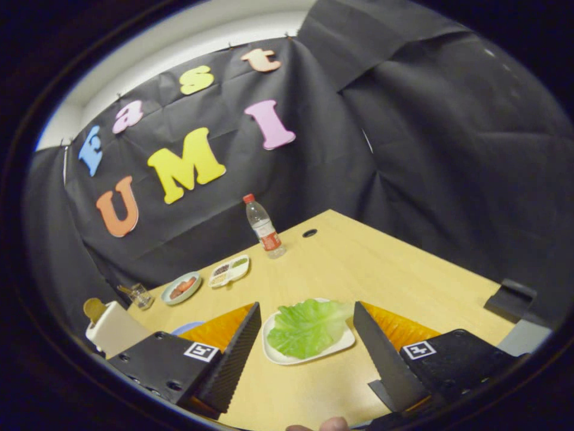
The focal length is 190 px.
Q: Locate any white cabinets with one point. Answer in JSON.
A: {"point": null}
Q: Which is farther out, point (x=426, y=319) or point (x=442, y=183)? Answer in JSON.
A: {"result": "point (x=442, y=183)"}
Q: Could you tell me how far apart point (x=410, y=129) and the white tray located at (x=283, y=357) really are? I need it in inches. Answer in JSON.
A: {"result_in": 33.7}
